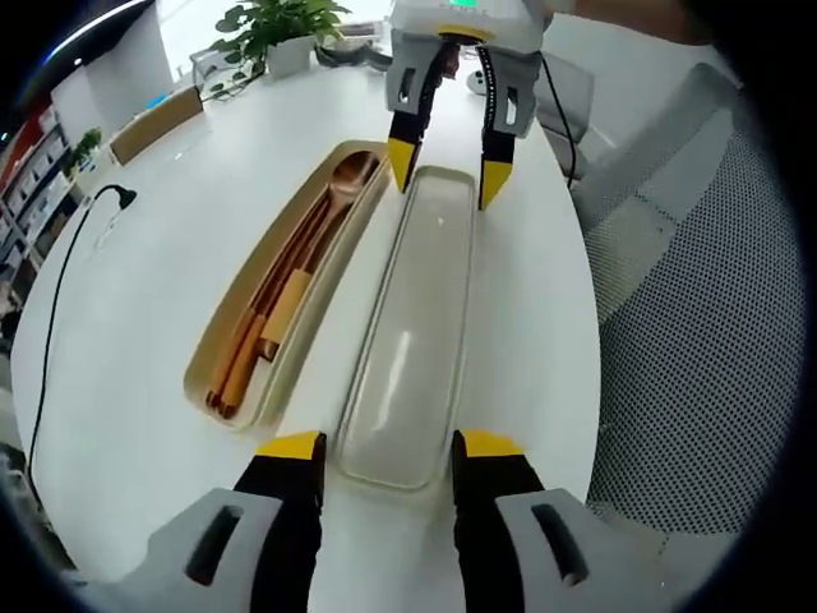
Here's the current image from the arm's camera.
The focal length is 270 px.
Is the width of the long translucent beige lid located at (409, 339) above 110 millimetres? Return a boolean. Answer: false
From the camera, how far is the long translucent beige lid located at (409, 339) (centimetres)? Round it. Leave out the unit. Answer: 14
